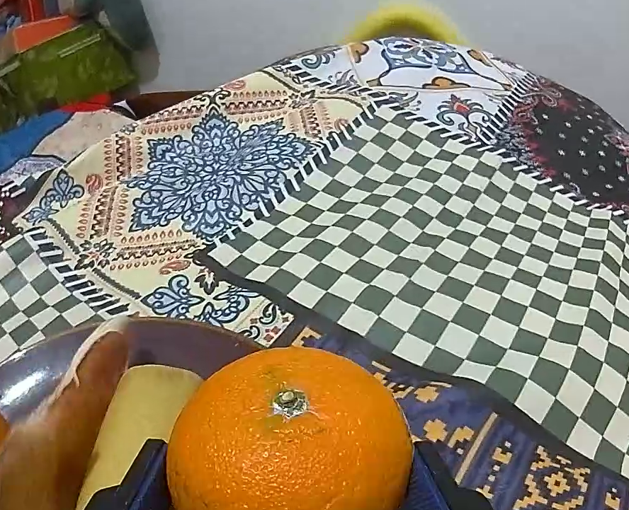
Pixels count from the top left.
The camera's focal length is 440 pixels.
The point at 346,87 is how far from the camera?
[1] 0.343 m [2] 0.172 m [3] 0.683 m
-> 1
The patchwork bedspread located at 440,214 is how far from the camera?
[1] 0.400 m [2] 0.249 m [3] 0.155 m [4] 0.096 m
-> 2
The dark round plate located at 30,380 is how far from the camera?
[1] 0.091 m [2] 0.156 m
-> 2
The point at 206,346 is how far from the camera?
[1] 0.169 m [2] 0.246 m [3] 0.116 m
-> 1
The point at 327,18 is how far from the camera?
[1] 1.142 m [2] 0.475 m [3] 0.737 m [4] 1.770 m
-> 1
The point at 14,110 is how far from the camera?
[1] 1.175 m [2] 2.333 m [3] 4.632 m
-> 1
